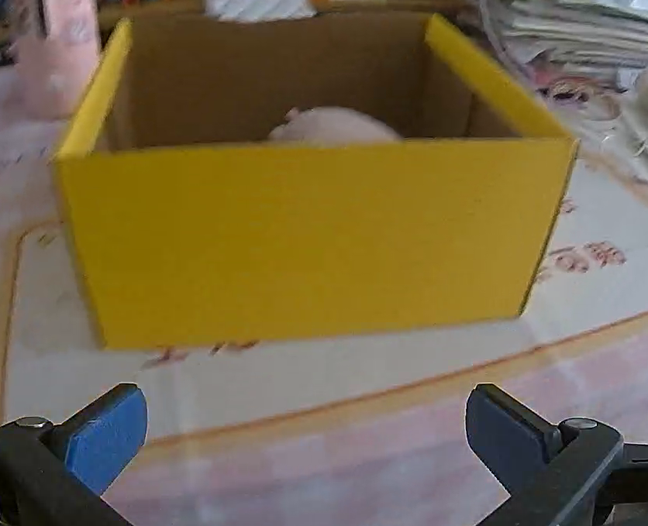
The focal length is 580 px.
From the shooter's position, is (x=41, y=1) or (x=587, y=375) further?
(x=41, y=1)

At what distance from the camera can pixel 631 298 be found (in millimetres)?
348

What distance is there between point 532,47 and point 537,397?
0.48 meters

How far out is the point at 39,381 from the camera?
0.881 feet

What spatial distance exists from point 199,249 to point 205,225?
1.4 cm

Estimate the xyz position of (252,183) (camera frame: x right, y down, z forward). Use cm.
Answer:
(-3.0, -3.3, 23.6)

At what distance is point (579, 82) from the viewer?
617 millimetres

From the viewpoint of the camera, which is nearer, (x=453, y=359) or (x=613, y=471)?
(x=613, y=471)

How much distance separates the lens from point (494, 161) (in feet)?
0.82

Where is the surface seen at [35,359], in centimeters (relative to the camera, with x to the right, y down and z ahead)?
(-15.4, 5.2, 27.9)

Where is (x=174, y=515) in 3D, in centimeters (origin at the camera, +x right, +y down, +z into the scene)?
(-6.3, 10.8, 22.5)

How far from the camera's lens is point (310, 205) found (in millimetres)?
248

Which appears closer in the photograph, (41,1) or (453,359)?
(453,359)

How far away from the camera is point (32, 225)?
368 mm

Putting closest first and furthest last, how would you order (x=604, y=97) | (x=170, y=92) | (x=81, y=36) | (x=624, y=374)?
1. (x=624, y=374)
2. (x=170, y=92)
3. (x=81, y=36)
4. (x=604, y=97)

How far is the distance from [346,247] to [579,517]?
0.20 metres

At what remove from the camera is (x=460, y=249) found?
281mm

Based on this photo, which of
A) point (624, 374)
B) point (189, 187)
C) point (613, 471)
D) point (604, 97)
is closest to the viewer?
point (613, 471)

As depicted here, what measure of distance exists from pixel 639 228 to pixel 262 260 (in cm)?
31.7

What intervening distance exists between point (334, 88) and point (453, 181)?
21.0 cm

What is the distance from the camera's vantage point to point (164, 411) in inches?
10.38

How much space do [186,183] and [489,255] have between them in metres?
0.15

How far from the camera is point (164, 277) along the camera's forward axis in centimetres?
26.2
